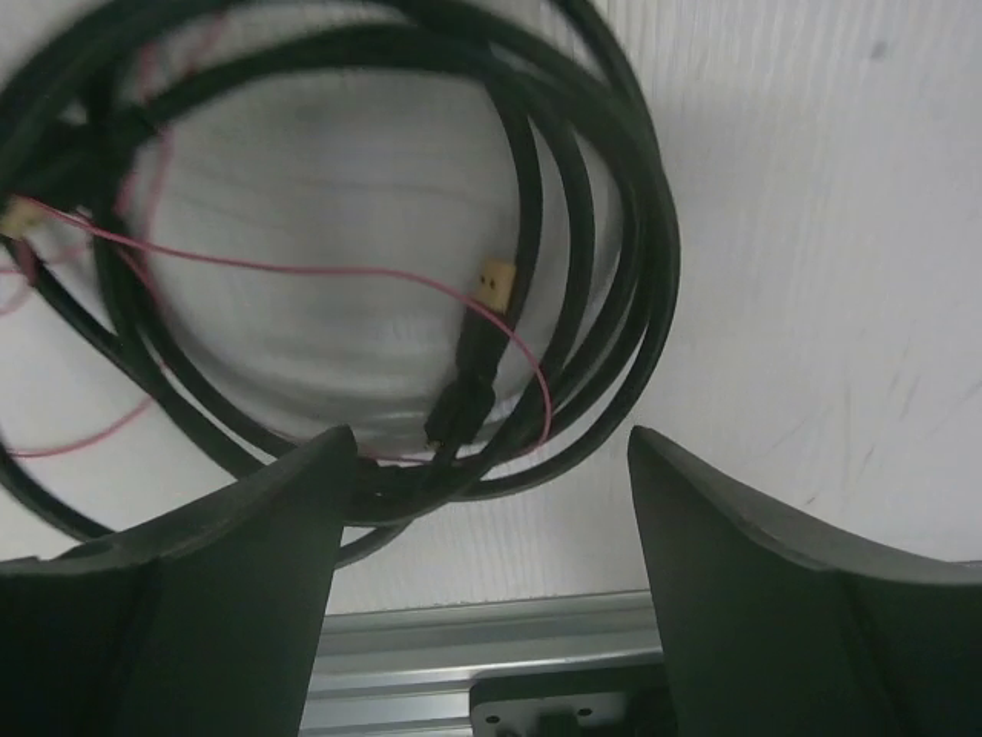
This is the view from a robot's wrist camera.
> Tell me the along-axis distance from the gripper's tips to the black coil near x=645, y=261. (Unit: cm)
Something like 3 centimetres.
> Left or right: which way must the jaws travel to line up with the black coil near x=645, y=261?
Should be right.
